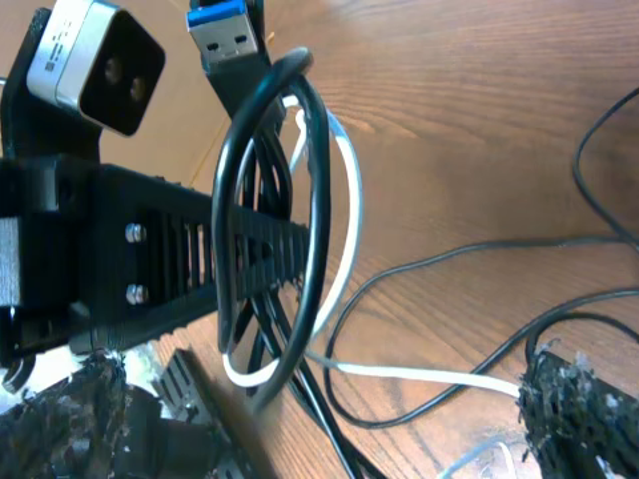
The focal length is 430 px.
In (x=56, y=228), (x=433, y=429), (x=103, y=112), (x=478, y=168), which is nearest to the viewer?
(x=56, y=228)

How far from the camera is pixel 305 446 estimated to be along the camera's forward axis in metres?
0.41

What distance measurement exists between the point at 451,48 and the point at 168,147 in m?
0.63

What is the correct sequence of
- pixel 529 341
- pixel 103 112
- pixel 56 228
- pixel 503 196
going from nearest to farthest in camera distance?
pixel 56 228 → pixel 103 112 → pixel 529 341 → pixel 503 196

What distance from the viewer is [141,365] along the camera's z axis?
0.99 metres

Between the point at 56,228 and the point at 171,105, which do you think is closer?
the point at 56,228

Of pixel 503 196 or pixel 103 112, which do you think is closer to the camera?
pixel 103 112

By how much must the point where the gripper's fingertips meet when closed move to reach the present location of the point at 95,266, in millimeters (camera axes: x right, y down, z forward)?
(-74, -25, 48)

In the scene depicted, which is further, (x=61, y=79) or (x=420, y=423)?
(x=420, y=423)

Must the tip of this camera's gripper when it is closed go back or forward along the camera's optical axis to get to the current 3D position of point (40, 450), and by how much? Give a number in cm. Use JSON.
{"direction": "back", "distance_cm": 2.0}

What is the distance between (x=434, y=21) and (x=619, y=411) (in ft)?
1.81

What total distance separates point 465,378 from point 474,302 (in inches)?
2.31

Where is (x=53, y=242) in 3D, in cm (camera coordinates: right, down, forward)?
(-8.5, 0.1, 13.6)

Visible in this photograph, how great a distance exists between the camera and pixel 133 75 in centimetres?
17.1

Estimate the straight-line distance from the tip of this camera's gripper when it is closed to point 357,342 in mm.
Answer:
328

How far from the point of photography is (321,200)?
0.10 meters

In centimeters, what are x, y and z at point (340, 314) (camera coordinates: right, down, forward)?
(2.1, 7.7, 44.6)

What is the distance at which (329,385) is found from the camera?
0.42 metres

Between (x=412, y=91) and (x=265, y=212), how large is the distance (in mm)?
403

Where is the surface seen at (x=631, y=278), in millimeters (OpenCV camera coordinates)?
(194, 24, 269)

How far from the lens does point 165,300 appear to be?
0.500 ft

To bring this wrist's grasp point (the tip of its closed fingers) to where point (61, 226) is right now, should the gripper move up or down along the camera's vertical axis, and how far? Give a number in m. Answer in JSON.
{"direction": "up", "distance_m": 0.038}

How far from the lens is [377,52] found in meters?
0.60

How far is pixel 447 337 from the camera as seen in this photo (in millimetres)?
347

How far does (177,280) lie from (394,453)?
0.27 meters

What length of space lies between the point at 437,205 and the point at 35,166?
0.34 metres

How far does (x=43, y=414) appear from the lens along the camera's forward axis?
0.07 meters
